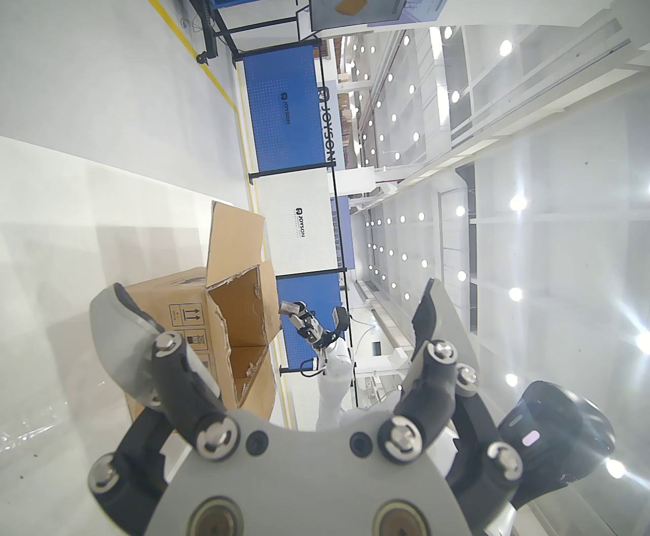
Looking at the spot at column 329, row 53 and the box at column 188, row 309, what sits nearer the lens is the box at column 188, row 309.
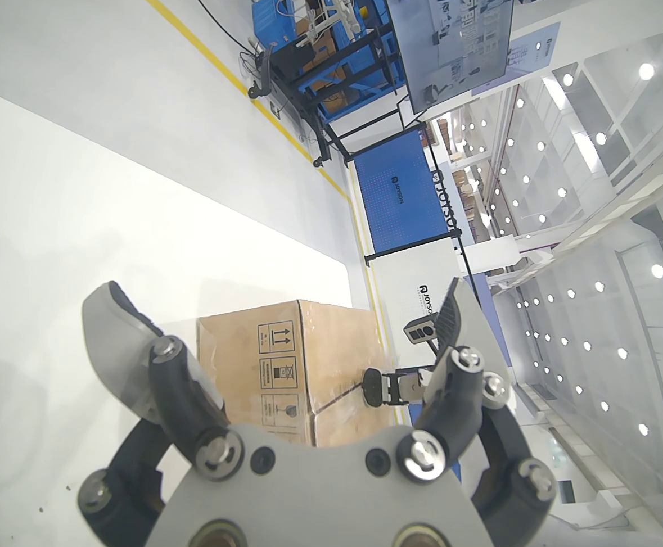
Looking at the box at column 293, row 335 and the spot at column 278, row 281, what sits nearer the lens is the box at column 293, row 335.
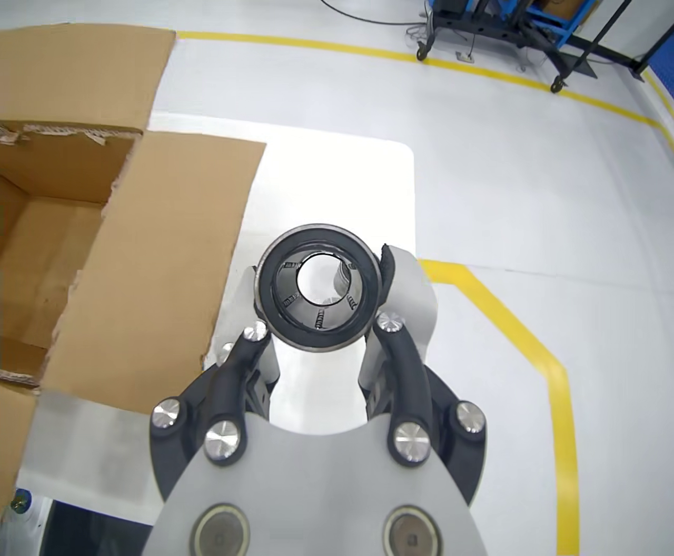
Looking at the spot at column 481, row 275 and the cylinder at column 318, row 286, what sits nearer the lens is the cylinder at column 318, row 286.
